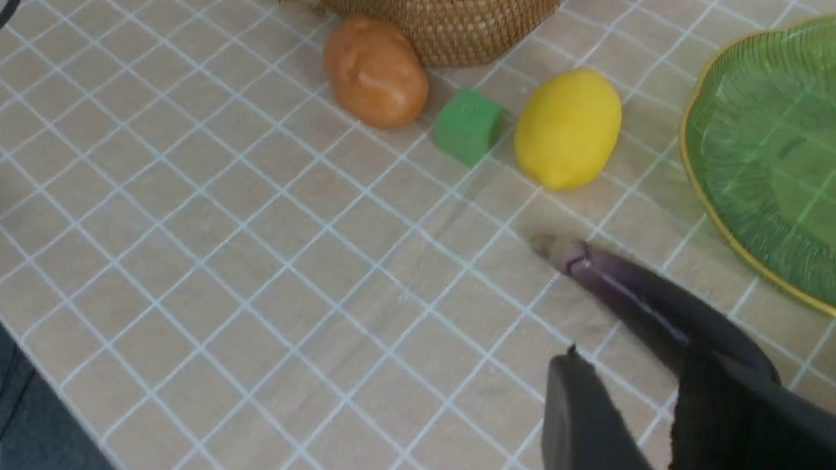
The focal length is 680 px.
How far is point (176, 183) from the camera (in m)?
0.516
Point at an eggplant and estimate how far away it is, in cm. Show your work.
Location: (673, 321)
Opposite edges: (634, 334), (677, 285)
Size in the image = √((677 − 634)² + (334 − 285)²) = 65 px
True size ≈ 3.8 cm
Depth = focal length × true size / size in the image = 680 × 3.8 / 65 = 39.8 cm
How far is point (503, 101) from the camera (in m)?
0.535
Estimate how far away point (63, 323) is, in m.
0.464
